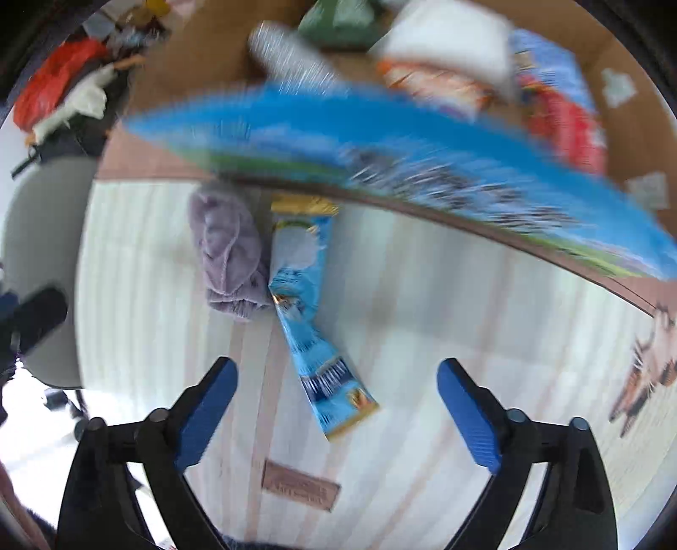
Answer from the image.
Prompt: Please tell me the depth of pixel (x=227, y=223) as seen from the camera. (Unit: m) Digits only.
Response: 0.167

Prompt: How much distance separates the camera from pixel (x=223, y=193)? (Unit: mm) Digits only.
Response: 169

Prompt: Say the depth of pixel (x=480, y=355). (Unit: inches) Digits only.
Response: 6.9

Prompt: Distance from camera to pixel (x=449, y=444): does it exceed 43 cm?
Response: No

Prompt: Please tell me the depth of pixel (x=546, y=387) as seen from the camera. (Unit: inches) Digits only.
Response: 6.4

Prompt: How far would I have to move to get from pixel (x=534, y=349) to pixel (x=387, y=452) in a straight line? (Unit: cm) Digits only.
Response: 15.2

